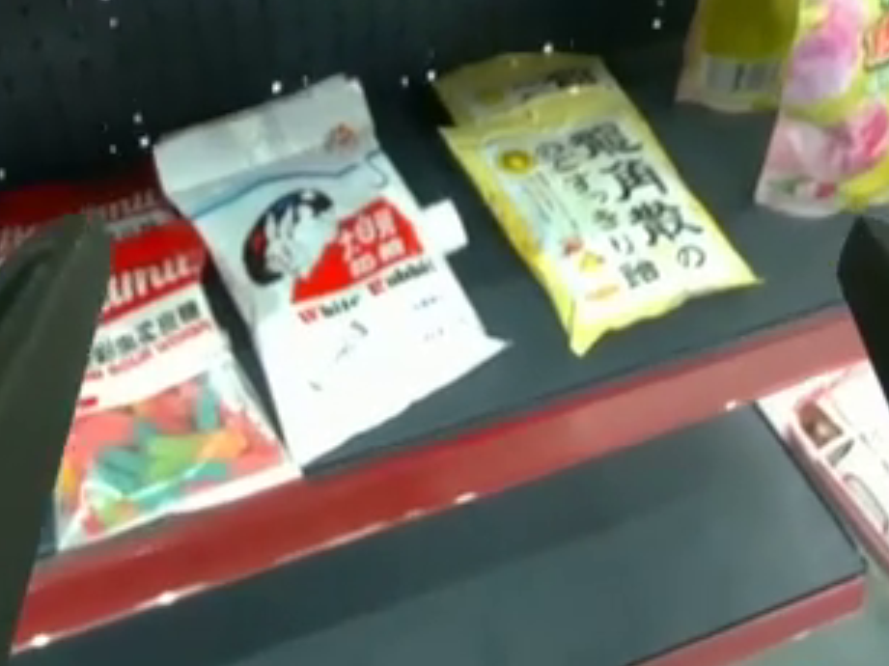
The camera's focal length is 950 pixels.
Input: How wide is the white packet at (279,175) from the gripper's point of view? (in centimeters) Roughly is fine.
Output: 12
